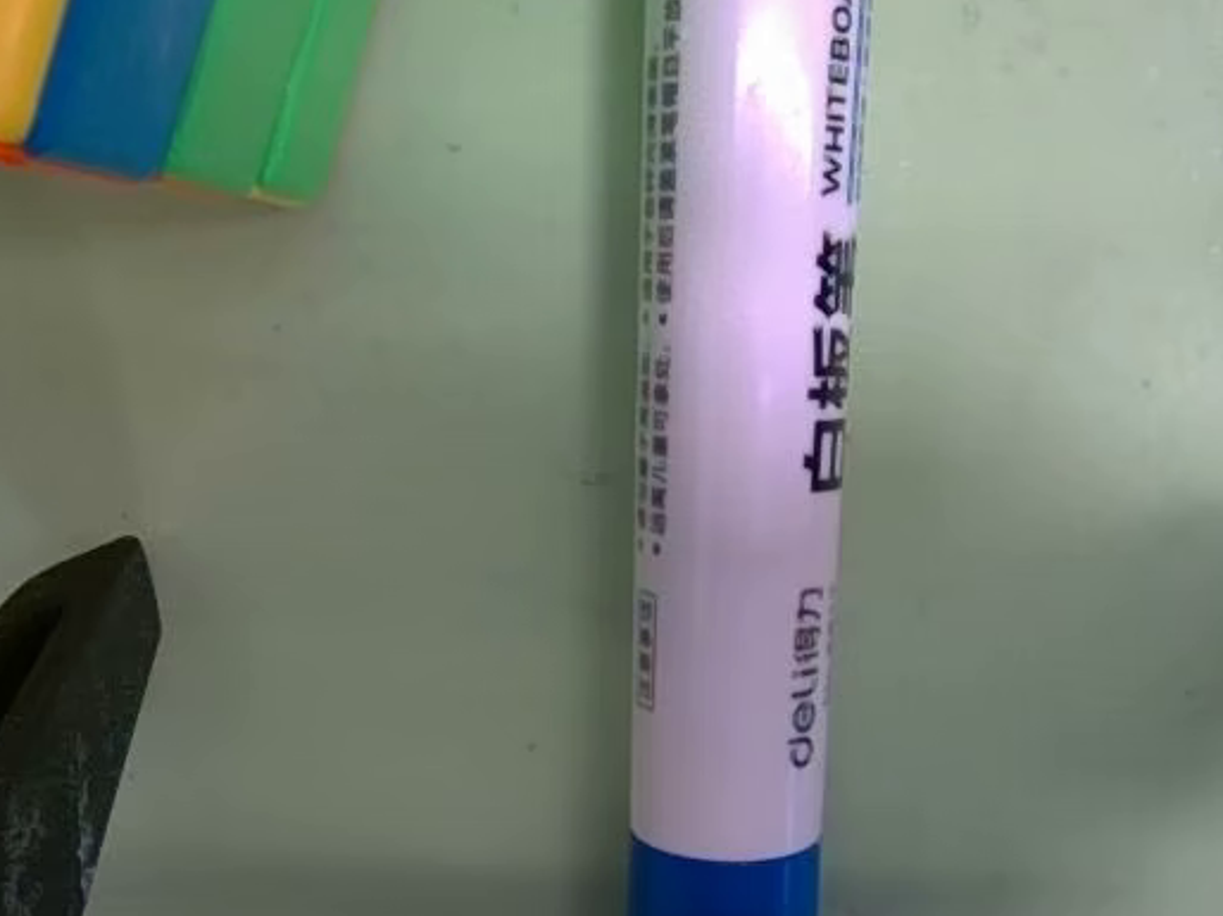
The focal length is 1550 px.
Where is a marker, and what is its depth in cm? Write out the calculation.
Position in the image: (738, 517)
Edges: (637, 539), (839, 546)
Size in pixels = √((839 − 637)² + (546 − 539)²) = 202 px
Actual size ≈ 1.5 cm
Distance from the camera = focal length × actual size / size in pixels = 1550 × 1.5 / 202 = 11.5 cm
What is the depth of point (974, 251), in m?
0.124
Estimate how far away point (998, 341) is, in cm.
12.6
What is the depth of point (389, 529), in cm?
12.9
